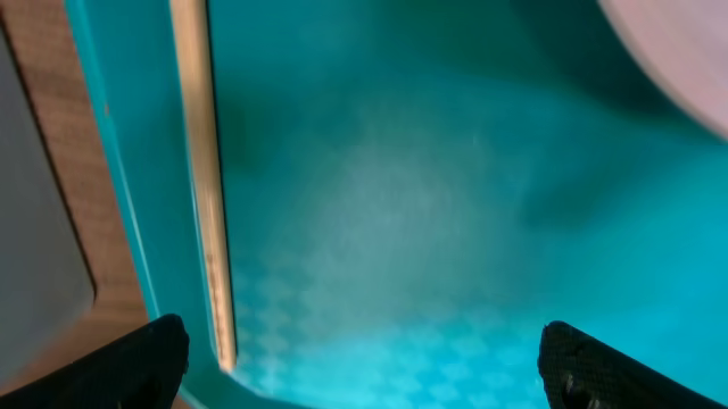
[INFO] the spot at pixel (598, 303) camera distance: 12.4 centimetres
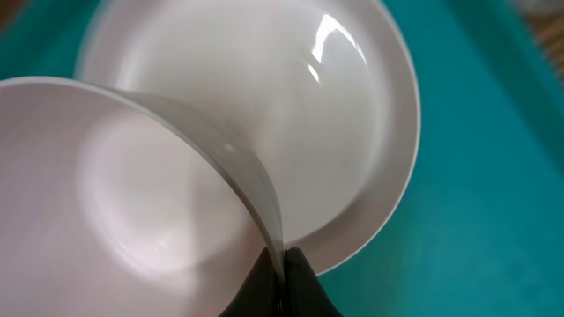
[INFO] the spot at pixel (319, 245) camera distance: 17.5 centimetres
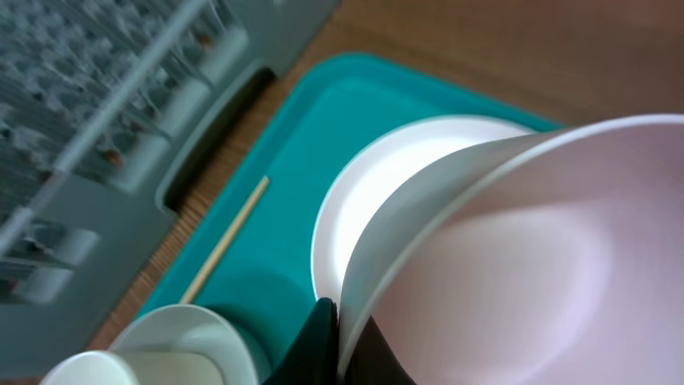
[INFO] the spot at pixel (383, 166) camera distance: 25.1 centimetres
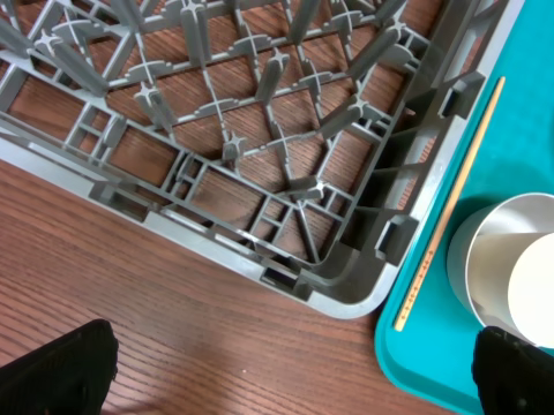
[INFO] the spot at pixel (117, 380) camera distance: 28.8 centimetres
